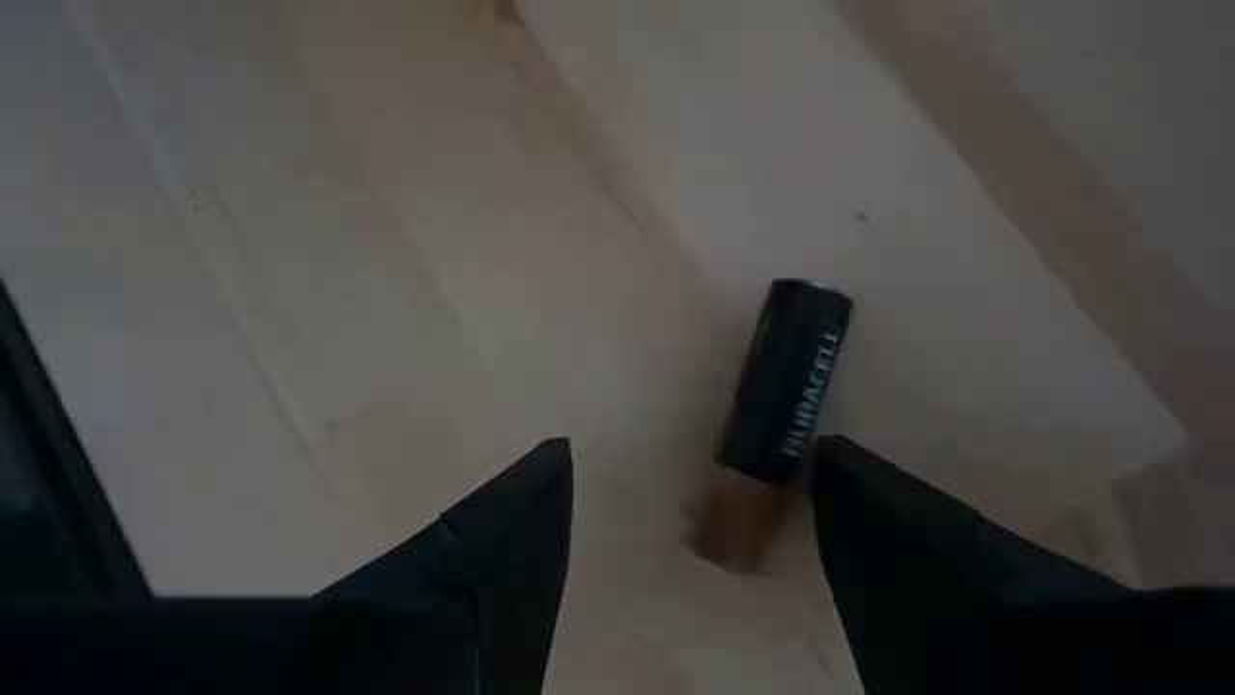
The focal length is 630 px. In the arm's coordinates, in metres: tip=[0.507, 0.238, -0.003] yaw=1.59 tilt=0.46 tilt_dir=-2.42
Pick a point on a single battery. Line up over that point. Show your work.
Single battery: at (782, 414)
Where the gripper would land: (685, 456)
Gap right in the picture ≈ 0.017 m
Gap up in the picture ≈ 0.009 m
Picture right, in the arm's axes = (cos(yaw), sin(yaw)) = (cos(1.59), sin(1.59)) = (-0.019, 1.000)
Picture up, in the arm's axes = (-sin(yaw), cos(yaw)) = (-1.000, -0.019)
Move = gap right × picture right + gap up × picture up = 0.017 × (-0.019, 1.000) + 0.009 × (-1.000, -0.019) = (-0.009, 0.017) m
Target = tip + move = (0.507, 0.238) + (-0.009, 0.017) = (0.498, 0.255) m
Distance to move = √((-0.009)² + 0.017²) = 0.019 m
Lined up before moving (within 0.02 m)? 0.019 < 0.02, so yes
